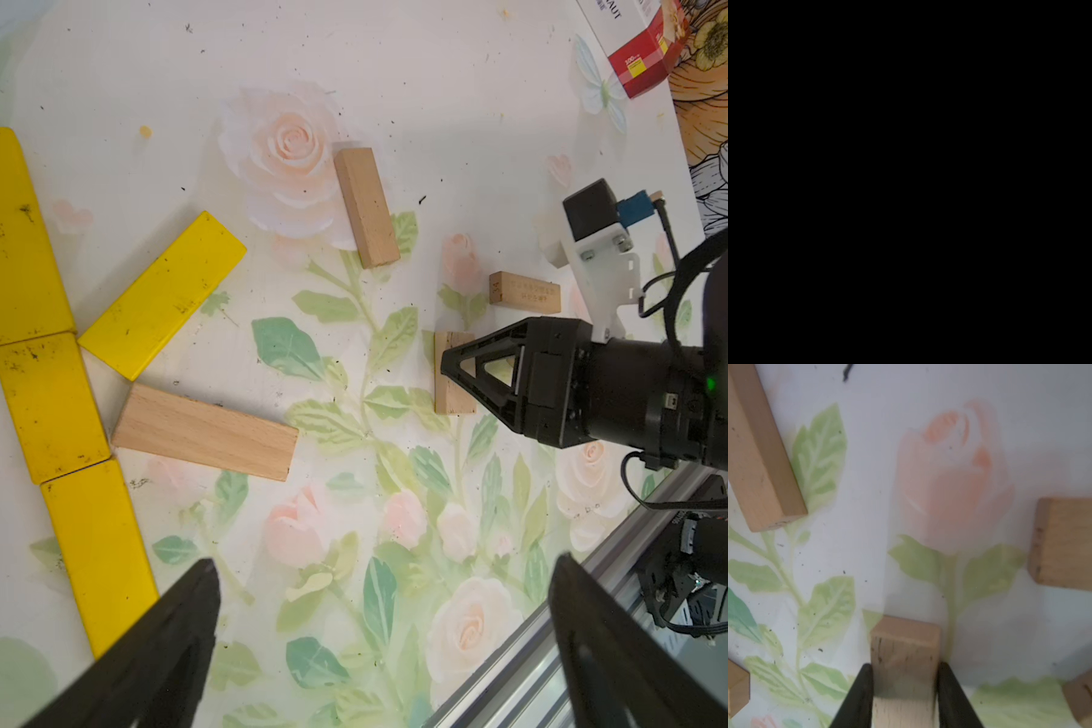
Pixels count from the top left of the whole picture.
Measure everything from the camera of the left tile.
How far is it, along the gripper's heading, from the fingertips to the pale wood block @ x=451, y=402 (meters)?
About 0.196 meters.
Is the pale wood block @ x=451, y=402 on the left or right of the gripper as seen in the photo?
Right.
